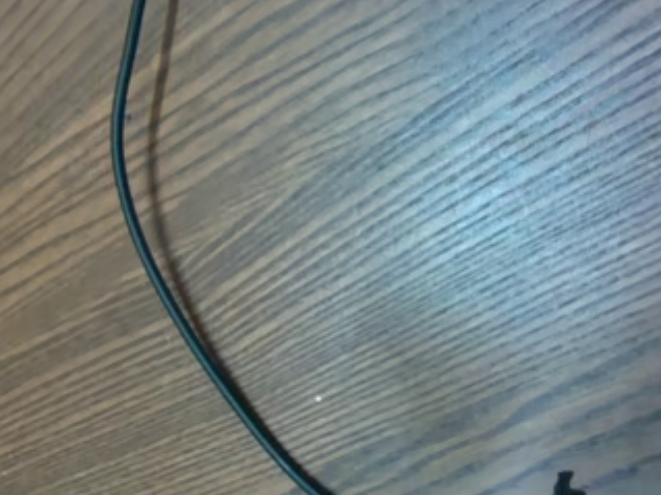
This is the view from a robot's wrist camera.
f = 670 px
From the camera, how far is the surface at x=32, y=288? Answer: 0.276 m from the camera.
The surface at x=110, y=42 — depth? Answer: Its depth is about 0.263 m.
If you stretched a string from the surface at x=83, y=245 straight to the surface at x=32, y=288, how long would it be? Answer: About 0.035 m.
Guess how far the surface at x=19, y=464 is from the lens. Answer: It's about 0.278 m away.
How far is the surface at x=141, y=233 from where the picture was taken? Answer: Somewhere near 0.246 m.
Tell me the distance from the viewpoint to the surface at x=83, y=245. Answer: The depth is 0.267 m.
